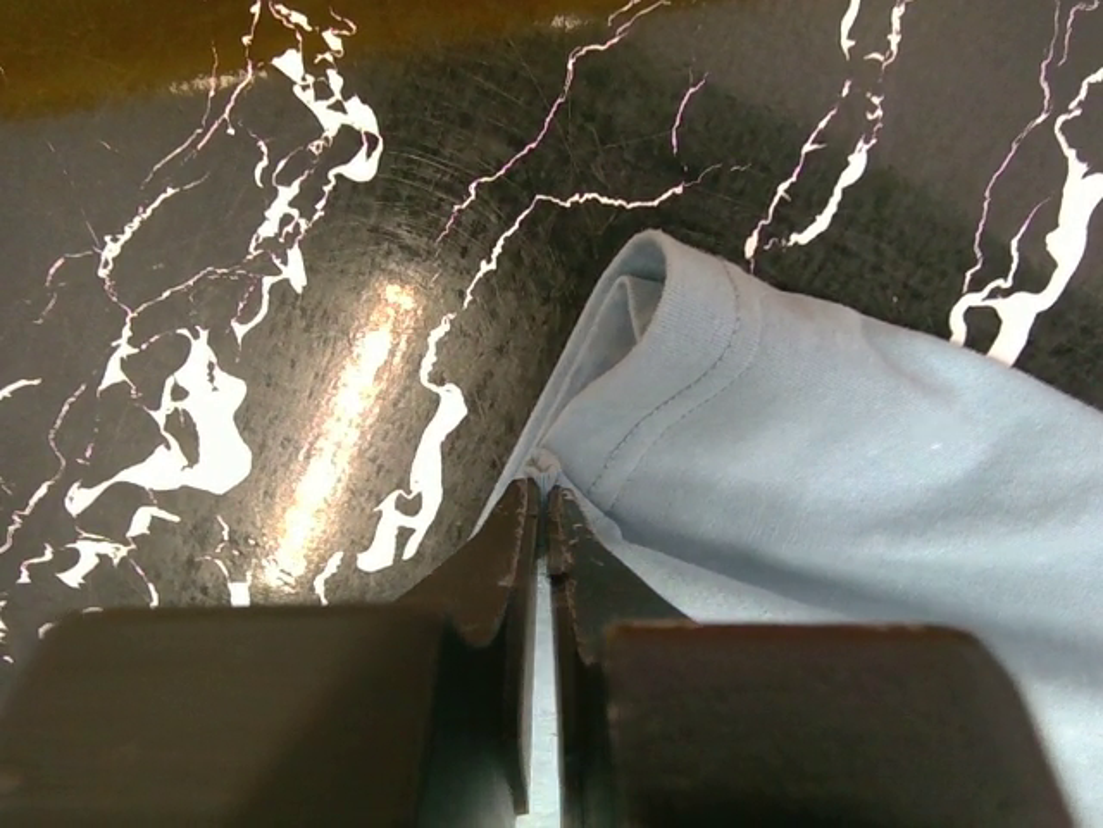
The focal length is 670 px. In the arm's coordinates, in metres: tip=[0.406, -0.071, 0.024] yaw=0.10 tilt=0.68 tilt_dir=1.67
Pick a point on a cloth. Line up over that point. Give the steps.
Cloth: pixel (790, 457)
Spot straight below the gripper: (545, 507)
Error right in the image ≈ 0.056 m
Error up in the image ≈ 0.010 m
Image right, in the arm's axes = (cos(yaw), sin(yaw)) = (cos(0.10), sin(0.10)) = (0.995, 0.100)
Image up, in the arm's axes = (-sin(yaw), cos(yaw)) = (-0.100, 0.995)
Move = error right × image right + error up × image up = 0.056 × (0.995, 0.100) + 0.010 × (-0.100, 0.995) = (0.055, 0.016) m
Target = tip + move = (0.406, -0.071) + (0.055, 0.016) = (0.461, -0.055) m
Distance to move = √(0.055² + 0.016²) = 0.057 m
Lined up already (within 0.02 m)? 0.057 ≥ 0.02, so no
